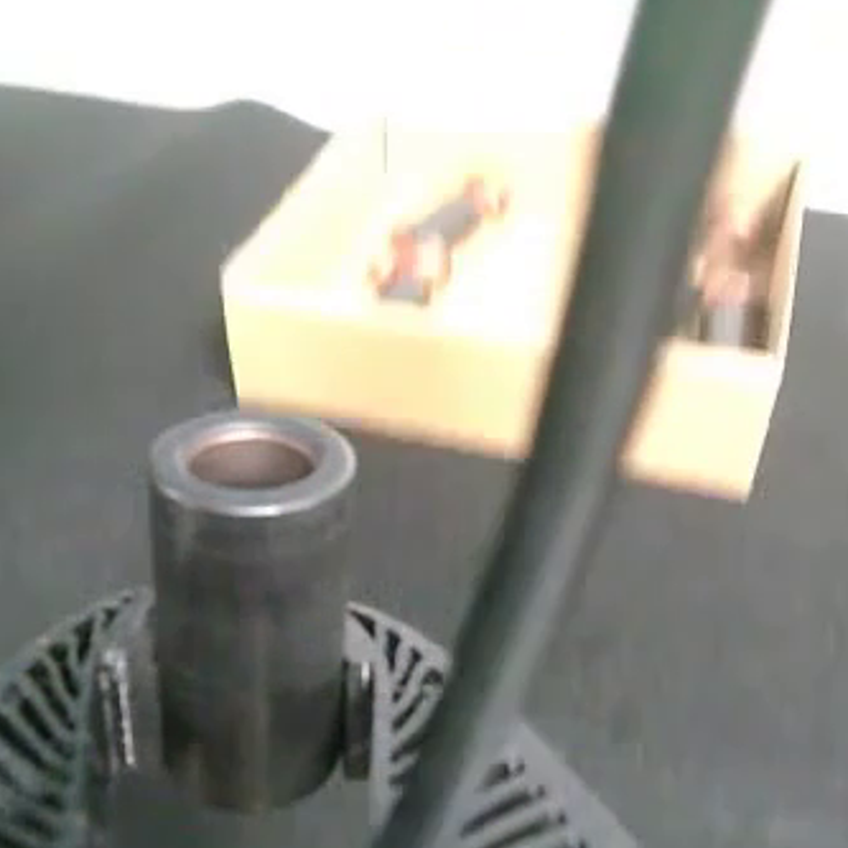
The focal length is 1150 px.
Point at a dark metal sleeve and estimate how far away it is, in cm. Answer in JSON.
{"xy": [261, 558], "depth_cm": 10.7}
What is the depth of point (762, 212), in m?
0.39
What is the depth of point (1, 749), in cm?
10.1
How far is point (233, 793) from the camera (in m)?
0.12
